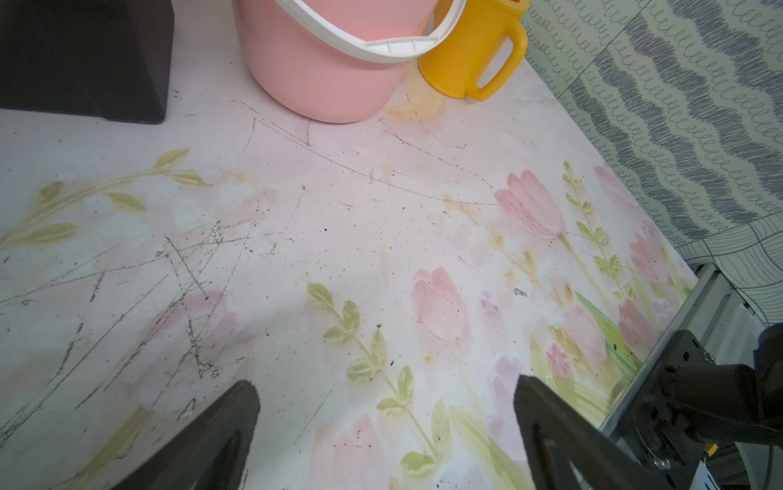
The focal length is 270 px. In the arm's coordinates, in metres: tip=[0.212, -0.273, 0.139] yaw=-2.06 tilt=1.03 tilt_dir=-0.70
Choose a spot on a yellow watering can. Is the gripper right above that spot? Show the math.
Yellow watering can: at (470, 55)
Where the gripper would land: (331, 402)
Gap right in the image ≈ 0.130 m
Gap up in the image ≈ 0.364 m
Image right, in the arm's axes = (cos(yaw), sin(yaw)) = (cos(-2.06), sin(-2.06)) = (-0.470, -0.883)
Image up, in the arm's axes = (-sin(yaw), cos(yaw)) = (0.883, -0.470)
Move = gap right × image right + gap up × image up = 0.130 × (-0.470, -0.883) + 0.364 × (0.883, -0.470) = (0.260, -0.286) m
Target = tip + move = (0.212, -0.273) + (0.260, -0.286) = (0.472, -0.559) m
Length of the move = √(0.260² + (-0.286)²) = 0.387 m
Lined up (within 0.02 m)? 0.387 ≥ 0.02, so no
